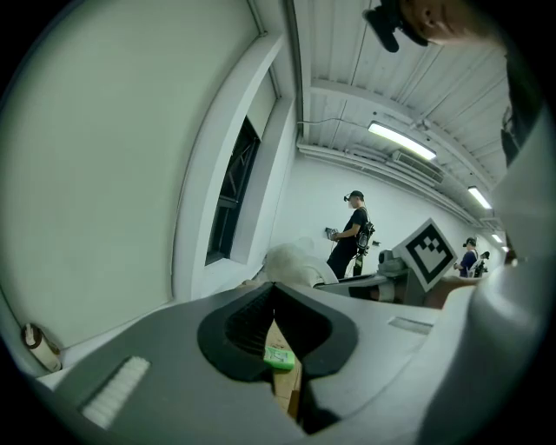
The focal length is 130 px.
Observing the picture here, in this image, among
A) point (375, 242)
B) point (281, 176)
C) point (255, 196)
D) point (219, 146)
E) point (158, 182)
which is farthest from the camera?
point (375, 242)

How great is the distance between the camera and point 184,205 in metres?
0.576

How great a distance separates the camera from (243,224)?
1.432m

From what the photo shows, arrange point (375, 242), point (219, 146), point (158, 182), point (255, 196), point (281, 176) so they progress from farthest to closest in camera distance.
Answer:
point (375, 242), point (281, 176), point (255, 196), point (219, 146), point (158, 182)

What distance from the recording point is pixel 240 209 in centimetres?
142.7

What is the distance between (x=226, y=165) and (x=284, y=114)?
1.289 m

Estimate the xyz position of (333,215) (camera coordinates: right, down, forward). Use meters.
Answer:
(1.241, -0.099, 2.694)

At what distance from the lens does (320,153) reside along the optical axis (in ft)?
7.804

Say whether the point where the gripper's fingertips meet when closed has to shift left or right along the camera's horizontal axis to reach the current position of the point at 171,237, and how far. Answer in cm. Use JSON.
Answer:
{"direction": "left", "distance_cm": 54.7}

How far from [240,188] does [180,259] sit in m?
0.981

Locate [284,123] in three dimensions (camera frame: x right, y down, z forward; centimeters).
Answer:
(10.4, -114.5, 134.0)

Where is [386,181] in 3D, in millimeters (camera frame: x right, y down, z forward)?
(2489, -889, 2373)

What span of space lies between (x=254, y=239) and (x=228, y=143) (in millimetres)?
1061

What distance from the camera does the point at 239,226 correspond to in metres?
1.439

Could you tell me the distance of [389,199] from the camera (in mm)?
2431

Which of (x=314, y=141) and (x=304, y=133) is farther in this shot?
(x=314, y=141)

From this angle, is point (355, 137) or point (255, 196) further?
point (355, 137)

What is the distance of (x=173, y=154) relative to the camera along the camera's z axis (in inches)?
18.43

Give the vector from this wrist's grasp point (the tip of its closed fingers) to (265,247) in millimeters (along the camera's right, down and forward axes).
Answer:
(-184, 403, 2084)

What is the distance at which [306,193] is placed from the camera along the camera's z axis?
2772 millimetres

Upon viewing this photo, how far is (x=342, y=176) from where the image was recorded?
2.625m

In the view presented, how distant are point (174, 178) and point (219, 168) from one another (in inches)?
8.89

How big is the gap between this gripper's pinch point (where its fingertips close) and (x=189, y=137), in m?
0.762

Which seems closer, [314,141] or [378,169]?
[378,169]

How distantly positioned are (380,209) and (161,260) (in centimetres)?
356.8

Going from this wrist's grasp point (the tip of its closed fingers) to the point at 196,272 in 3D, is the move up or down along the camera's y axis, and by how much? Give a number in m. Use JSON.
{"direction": "down", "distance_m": 0.226}

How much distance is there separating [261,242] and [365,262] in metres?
2.443
